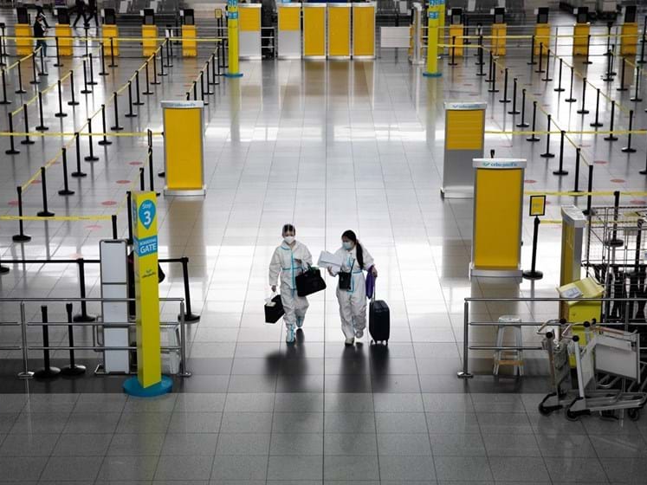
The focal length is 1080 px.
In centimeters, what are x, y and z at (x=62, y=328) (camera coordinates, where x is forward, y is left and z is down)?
(1132, 273, 90)

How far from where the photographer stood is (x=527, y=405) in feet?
31.1

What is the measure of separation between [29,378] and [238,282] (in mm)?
3321

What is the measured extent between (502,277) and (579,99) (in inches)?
515

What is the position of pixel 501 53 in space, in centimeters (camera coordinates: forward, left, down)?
(3283, -542, -575)

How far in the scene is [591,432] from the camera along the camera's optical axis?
897 centimetres

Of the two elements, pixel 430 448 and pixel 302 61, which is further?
pixel 302 61

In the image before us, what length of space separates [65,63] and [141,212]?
23143mm

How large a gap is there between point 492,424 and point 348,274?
7.58 feet

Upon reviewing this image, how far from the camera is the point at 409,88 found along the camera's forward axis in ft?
88.1

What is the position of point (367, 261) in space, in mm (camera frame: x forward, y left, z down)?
(10743, -439, 194)

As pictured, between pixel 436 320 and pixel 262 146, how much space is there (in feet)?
30.5

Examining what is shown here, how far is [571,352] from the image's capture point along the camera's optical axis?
9.51 metres

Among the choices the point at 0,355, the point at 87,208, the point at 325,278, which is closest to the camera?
the point at 0,355

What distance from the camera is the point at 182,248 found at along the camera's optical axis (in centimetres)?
1412

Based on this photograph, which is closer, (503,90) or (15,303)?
(15,303)

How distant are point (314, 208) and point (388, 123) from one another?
23.0 ft

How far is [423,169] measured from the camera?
724 inches

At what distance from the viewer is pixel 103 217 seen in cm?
1404

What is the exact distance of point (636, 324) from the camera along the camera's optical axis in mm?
9789

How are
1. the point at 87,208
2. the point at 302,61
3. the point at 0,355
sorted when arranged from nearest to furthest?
the point at 0,355 < the point at 87,208 < the point at 302,61

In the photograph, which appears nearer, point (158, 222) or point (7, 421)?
point (7, 421)

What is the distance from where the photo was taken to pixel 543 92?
1029 inches
